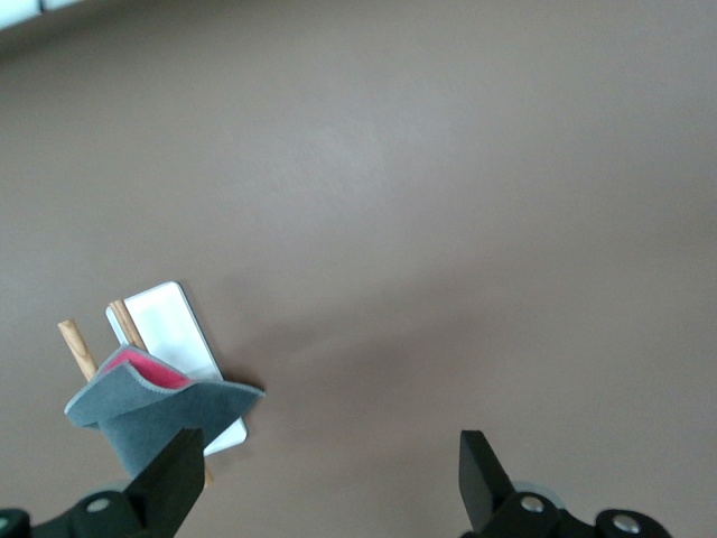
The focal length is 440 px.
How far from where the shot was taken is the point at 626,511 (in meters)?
0.100

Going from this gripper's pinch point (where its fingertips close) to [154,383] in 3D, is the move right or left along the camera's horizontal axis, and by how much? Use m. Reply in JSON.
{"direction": "left", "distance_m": 0.215}

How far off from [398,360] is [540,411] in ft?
0.683

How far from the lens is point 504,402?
0.588 m

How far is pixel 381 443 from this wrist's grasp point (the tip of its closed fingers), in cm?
47.1

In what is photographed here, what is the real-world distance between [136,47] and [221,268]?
29.0cm

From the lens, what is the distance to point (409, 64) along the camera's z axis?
0.527 meters

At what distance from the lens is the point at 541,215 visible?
55.0 cm

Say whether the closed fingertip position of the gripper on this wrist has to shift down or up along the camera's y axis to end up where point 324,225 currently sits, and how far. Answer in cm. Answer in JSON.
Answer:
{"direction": "up", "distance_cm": 12.4}

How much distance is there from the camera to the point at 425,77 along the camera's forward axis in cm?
52.9

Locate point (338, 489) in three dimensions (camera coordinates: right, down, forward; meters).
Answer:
(-0.033, 0.306, 0.613)

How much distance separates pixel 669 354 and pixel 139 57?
0.782 m

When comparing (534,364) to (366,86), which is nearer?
(366,86)

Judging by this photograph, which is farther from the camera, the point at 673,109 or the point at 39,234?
the point at 39,234

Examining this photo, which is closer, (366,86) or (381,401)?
(366,86)

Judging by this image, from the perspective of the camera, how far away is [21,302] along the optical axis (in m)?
0.581

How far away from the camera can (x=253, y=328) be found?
581 millimetres

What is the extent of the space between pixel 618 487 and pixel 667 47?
577 mm

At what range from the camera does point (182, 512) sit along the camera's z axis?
5.11 inches

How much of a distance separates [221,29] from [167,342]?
405 mm

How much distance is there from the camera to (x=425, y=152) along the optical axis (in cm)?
54.2

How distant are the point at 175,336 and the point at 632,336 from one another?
60.9cm

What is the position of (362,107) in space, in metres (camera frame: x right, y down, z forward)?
(0.000, -0.206, 0.535)

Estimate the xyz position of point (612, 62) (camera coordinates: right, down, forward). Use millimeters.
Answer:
(303, -256, 521)

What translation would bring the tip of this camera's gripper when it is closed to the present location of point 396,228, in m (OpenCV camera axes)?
(0.054, -0.121, 0.392)
